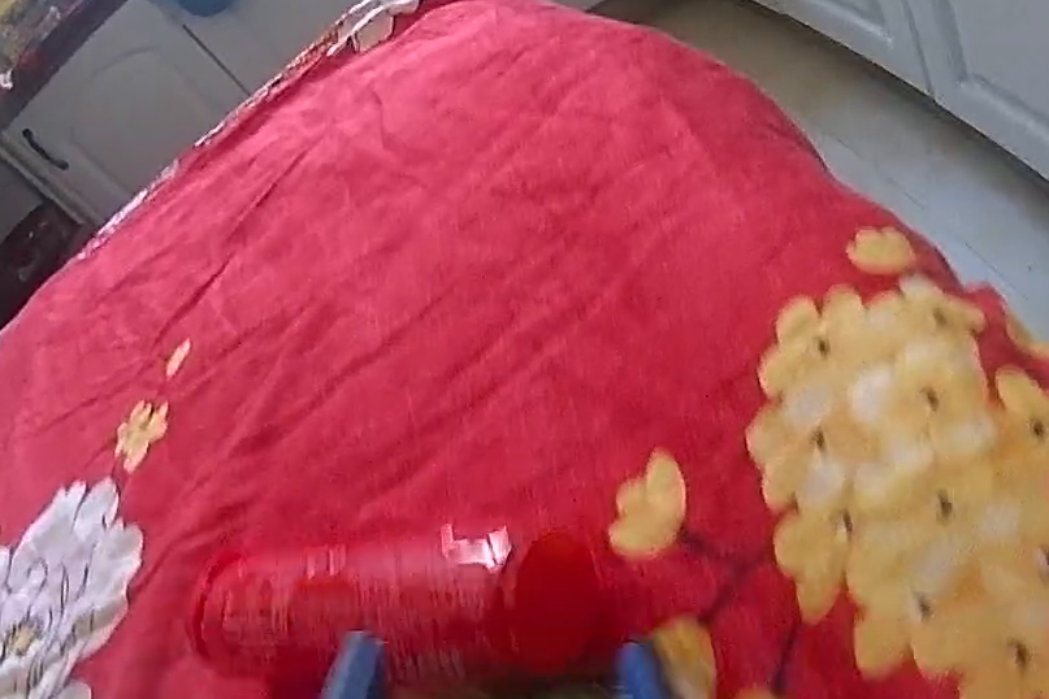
Looking at the picture, what's the actual width of the red tube-shaped container, in centimeters?

~2.7 cm

What's the as-the-crow-flies distance from the red floral cloth located at (x=511, y=263) to the red tube-shaped container located at (x=454, y=608), in centimeters?

~11.8 cm

